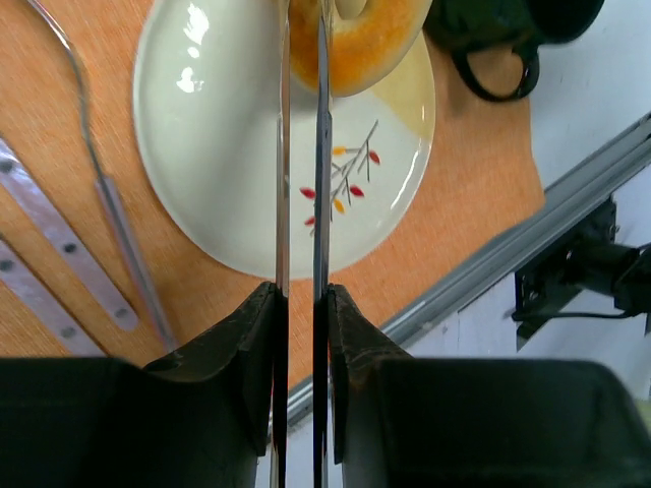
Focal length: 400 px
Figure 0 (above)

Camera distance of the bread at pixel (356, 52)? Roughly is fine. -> 0.19 m
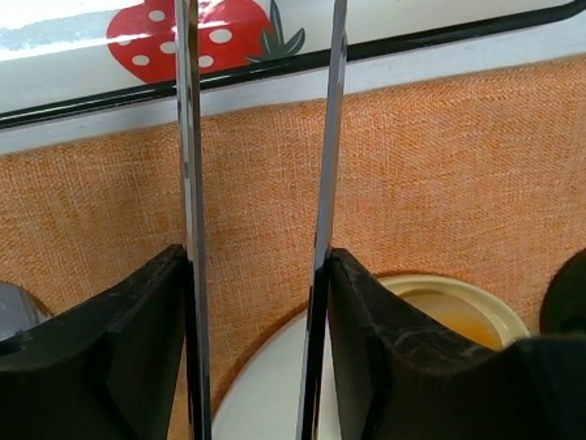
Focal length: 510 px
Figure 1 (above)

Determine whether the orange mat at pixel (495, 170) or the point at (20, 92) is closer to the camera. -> the point at (20, 92)
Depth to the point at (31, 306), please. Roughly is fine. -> 0.21 m
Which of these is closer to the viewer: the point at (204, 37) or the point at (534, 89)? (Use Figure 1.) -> the point at (204, 37)
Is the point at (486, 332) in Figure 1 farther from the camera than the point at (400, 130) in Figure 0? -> no
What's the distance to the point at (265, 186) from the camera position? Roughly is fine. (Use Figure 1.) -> 0.23 m
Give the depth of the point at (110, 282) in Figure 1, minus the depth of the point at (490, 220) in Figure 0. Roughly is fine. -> -0.15 m
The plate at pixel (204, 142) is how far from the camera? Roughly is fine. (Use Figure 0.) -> 0.22 m
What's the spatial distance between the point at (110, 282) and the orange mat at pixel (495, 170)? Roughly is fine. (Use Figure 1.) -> 0.20 m
